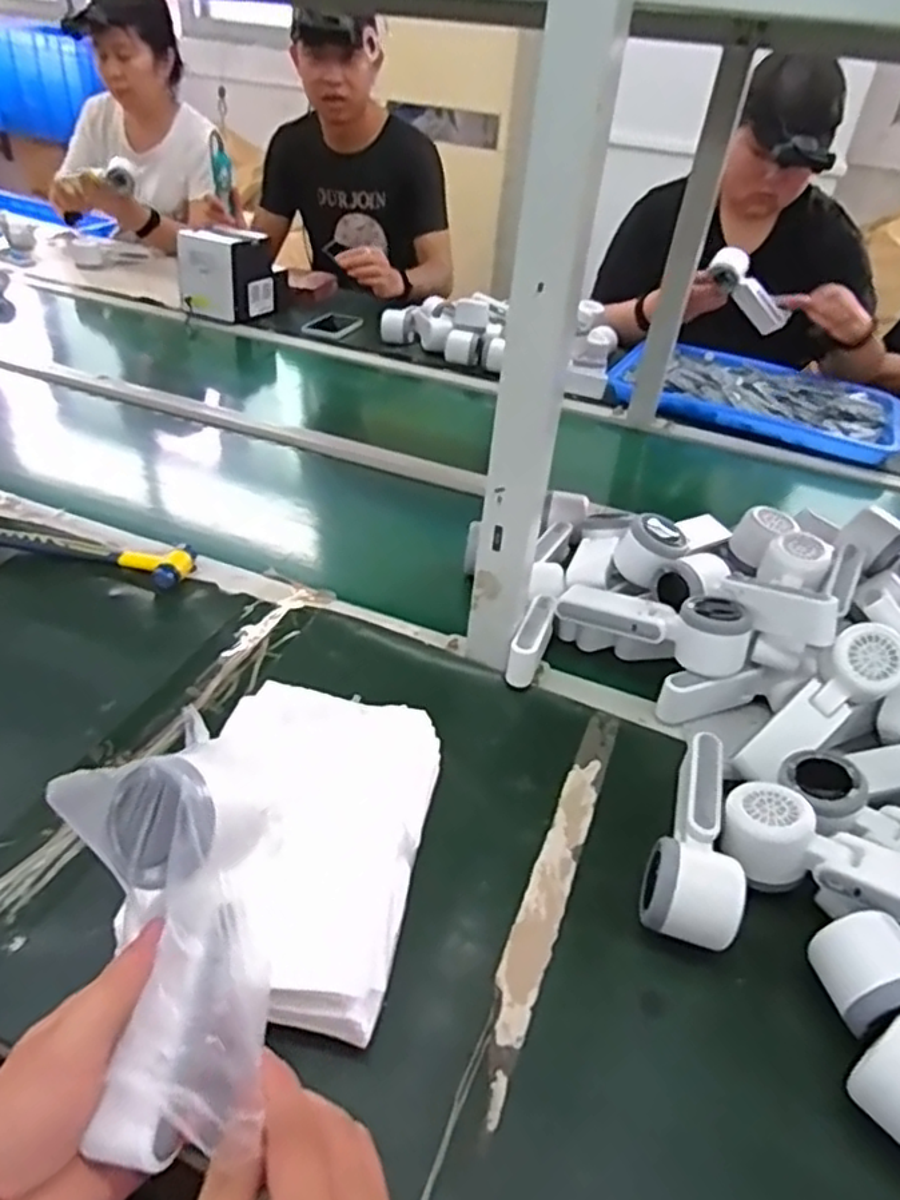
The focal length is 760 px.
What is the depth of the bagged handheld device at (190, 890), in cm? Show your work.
Edges: (184, 714), (222, 1140)
Actual size ≈ 18.2 cm
Size in the image = sqrt((222 - 184)^2 + (1140 - 714)^2) = 428 px
Depth = focal length * actual size / size in the image = 760 * 18.2 / 428 = 32.3 cm
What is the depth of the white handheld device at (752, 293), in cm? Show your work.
Edges: (717, 252), (782, 329)
Actual size ≈ 17.3 cm
Size in the image = sqrt((782 - 717)^2 + (329 - 252)^2) = 101 px
Depth = focal length * actual size / size in the image = 760 * 17.3 / 101 = 130.2 cm
